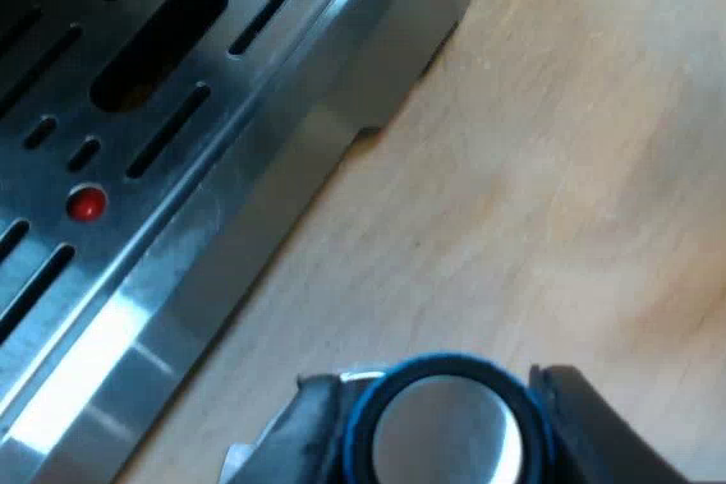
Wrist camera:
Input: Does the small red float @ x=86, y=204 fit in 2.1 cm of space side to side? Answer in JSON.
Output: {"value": true}
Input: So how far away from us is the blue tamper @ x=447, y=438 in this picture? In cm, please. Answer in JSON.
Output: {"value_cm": 9.0}
